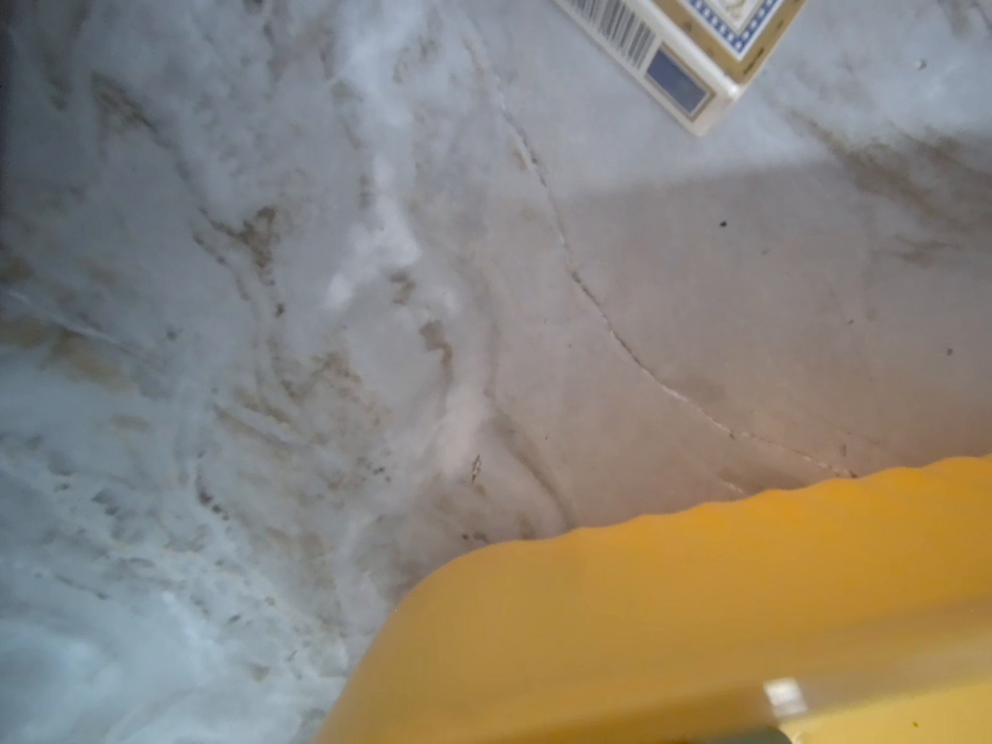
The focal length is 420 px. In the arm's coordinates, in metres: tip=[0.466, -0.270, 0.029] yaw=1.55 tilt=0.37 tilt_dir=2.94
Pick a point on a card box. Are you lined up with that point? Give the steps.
Card box: at (678, 51)
Going straight down, the gripper lands at: (536, 591)
Gap right in the image ≈ 0.024 m
Gap up in the image ≈ 0.108 m
Image right, in the arm's axes = (cos(yaw), sin(yaw)) = (cos(1.55), sin(1.55)) = (0.021, 1.000)
Image up, in the arm's axes = (-sin(yaw), cos(yaw)) = (-1.000, 0.021)
Move = gap right × image right + gap up × image up = 0.024 × (0.021, 1.000) + 0.108 × (-1.000, 0.021) = (-0.107, 0.026) m
New position = tip + move = (0.466, -0.270) + (-0.107, 0.026) = (0.359, -0.244) m
Distance to move = √((-0.107)² + 0.026²) = 0.110 m
Lined up (within 0.02 m)? 0.110 ≥ 0.02, so no
